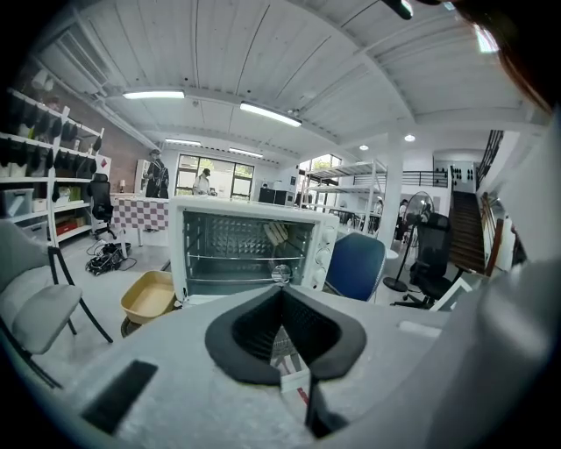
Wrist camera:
Operator: Out of pixel 234,263 and pixel 342,124, which one is the farther away?
(a) pixel 342,124
(b) pixel 234,263
Robot: (a) pixel 342,124
Operator: Out of pixel 264,261 and pixel 252,198, which one is the farther away?
(a) pixel 264,261
(b) pixel 252,198
Robot: (b) pixel 252,198
Operator: Out of pixel 275,265 and pixel 197,281, which one is the farther away?
(a) pixel 275,265
(b) pixel 197,281
Robot: (a) pixel 275,265
Operator: I need to know if pixel 276,233 is closer than 820 millimeters to the camera.
(a) Yes
(b) No
Robot: (a) Yes
Operator: Quick check: how far is pixel 197,281 from pixel 275,265?
(a) 256 millimeters
(b) 1122 millimeters
(c) 536 millimeters
Robot: (a) 256 millimeters
